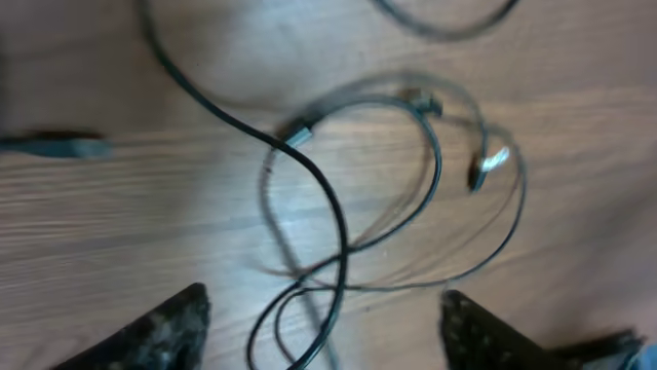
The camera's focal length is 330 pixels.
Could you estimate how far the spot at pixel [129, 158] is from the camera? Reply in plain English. It's 21.3 cm away.
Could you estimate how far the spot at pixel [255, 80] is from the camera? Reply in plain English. It's 20.9 cm away.
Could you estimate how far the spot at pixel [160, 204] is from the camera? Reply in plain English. It's 23.1 cm away.
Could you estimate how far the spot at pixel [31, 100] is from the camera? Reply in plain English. It's 18.5 cm away.
